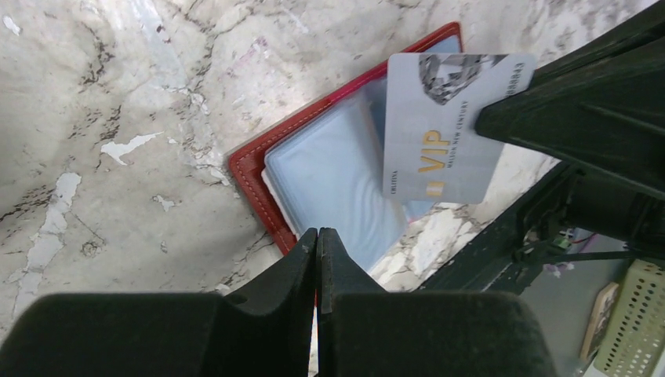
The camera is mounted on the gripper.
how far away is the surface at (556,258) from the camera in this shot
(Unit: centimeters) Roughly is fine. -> The depth is 40 centimeters.
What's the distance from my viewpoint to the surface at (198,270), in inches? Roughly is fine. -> 6 inches.
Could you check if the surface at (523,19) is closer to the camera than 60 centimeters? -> Yes
